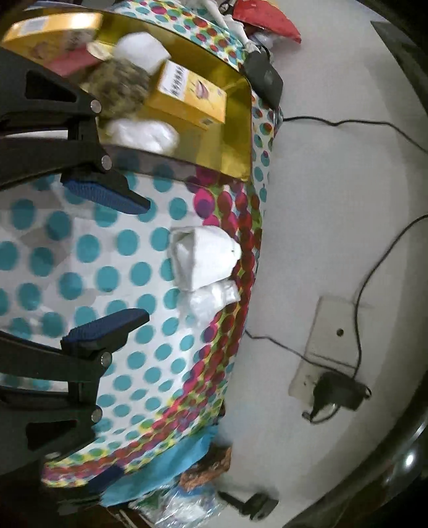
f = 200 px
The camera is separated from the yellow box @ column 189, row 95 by 6.0 inches.
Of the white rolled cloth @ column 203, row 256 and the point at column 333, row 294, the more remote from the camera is the point at column 333, row 294.
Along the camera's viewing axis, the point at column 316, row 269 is 10.1 inches out.
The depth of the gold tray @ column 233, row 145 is 8.4 inches.
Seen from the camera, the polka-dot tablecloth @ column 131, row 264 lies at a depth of 7.4 inches.
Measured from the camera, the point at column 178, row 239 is 8.1 inches away.
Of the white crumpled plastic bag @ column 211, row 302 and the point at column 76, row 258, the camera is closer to the point at column 76, row 258.
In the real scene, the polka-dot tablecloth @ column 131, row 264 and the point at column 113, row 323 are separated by 4.3 inches, point to point.
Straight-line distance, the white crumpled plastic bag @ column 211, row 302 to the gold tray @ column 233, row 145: 7.3 inches.
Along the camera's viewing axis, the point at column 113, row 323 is 3.3 inches out.
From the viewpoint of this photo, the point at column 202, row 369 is 11.0 inches away.
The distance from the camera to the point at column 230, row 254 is 7.9 inches.
